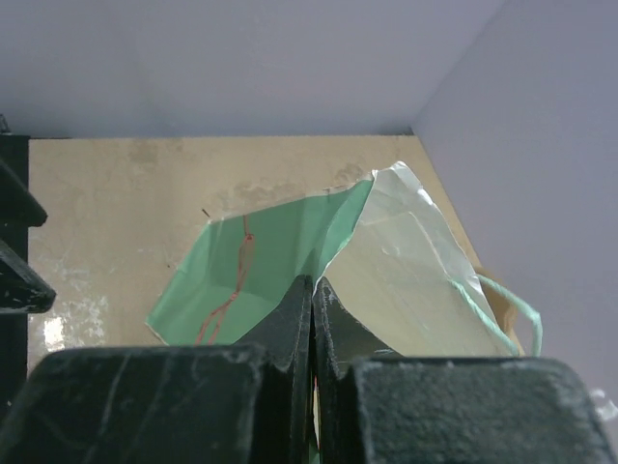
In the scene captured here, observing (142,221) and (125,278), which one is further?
(142,221)

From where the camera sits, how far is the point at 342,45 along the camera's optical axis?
601mm

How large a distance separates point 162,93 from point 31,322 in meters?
0.36

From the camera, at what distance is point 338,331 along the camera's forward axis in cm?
8.9

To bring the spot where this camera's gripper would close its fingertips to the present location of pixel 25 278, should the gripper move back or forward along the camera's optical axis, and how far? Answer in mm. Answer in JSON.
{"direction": "forward", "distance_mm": 34}

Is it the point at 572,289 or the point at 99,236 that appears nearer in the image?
the point at 99,236

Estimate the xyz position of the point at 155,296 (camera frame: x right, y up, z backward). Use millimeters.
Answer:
(-211, -76, -496)

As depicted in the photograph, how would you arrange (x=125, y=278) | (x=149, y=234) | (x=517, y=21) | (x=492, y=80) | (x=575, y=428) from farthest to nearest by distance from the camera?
(x=492, y=80) > (x=517, y=21) > (x=149, y=234) > (x=125, y=278) > (x=575, y=428)

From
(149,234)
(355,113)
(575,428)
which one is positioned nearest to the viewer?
(575,428)

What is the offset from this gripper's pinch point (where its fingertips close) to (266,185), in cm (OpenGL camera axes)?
(-8.2, 10.6, -48.8)

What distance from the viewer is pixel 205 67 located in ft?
1.83

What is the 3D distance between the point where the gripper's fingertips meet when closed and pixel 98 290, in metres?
0.43

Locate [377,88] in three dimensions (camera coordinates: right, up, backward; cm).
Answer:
(11.3, 28.0, -70.9)

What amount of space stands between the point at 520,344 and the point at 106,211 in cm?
69.5

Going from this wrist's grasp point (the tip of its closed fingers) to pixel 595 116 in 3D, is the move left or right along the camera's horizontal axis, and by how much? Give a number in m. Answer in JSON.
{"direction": "right", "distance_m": 0.382}

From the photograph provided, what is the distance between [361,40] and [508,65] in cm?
24.7

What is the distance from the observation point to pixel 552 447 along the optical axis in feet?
0.09

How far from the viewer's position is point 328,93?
68.4 cm

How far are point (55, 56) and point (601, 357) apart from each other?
2.786 ft

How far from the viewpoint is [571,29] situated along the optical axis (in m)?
0.53

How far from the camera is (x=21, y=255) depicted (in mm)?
467

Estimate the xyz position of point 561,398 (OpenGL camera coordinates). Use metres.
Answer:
(0.020, -0.013, -0.031)

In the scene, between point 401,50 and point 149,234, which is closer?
point 149,234

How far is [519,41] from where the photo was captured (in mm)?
598

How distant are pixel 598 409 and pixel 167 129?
696 millimetres

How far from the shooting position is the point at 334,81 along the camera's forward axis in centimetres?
66.4

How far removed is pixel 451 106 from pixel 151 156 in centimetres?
55.7
